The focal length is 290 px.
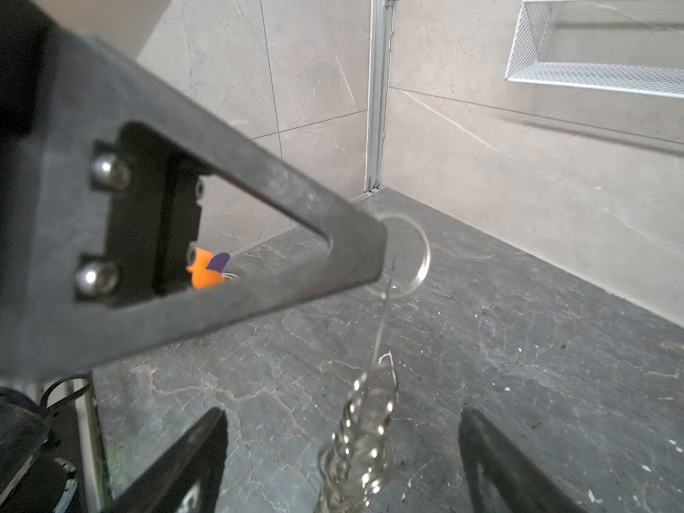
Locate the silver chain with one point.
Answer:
[365, 427]

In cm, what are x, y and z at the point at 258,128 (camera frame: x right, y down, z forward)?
(-17.3, -24.8, 59.7)

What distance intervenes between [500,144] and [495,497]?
2.052 feet

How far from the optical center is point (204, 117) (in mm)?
64

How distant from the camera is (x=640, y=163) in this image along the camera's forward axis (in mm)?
431

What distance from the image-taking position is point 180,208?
0.087 metres

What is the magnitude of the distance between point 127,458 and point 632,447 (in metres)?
0.562

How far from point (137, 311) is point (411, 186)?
777 mm

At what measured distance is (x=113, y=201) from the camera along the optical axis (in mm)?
62

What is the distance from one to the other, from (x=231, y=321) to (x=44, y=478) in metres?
0.380

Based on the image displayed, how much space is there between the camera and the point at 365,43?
0.673 meters

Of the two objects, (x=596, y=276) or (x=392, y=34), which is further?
(x=392, y=34)

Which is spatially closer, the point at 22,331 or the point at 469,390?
the point at 22,331

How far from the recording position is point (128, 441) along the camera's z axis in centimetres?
33.4

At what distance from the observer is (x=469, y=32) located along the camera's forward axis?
0.544 meters

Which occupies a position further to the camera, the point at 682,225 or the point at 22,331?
the point at 682,225

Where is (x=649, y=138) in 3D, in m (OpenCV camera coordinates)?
(0.446, -0.160, 0.414)

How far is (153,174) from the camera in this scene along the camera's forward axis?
74 millimetres

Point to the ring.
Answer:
[423, 253]
